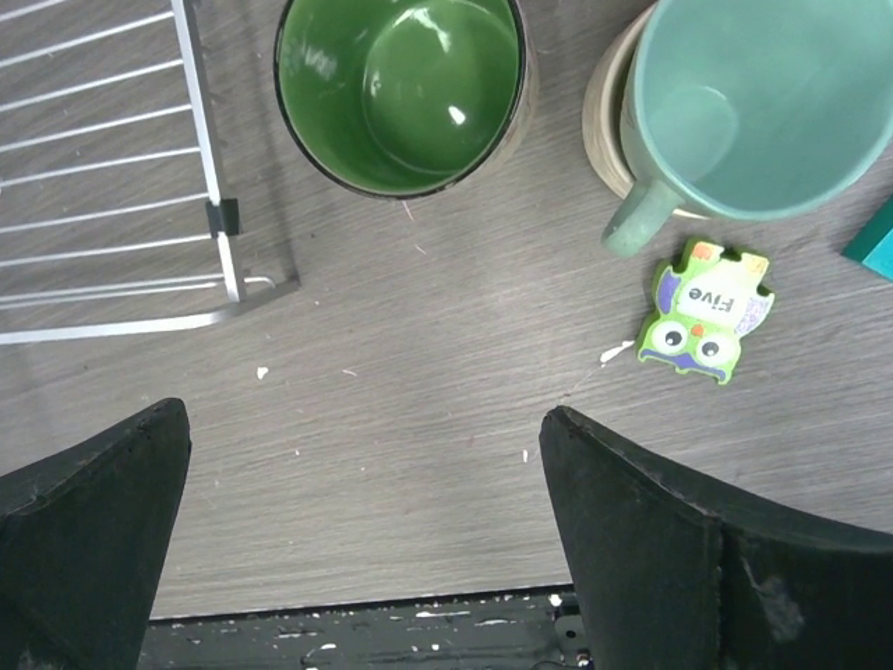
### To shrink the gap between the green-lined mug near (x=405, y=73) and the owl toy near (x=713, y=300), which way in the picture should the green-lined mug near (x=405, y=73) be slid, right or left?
right

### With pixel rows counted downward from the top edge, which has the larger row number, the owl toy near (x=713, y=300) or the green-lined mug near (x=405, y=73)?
the owl toy

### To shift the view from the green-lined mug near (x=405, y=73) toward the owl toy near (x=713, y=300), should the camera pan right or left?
right

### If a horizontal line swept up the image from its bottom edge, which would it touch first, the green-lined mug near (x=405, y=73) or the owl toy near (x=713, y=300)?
the owl toy

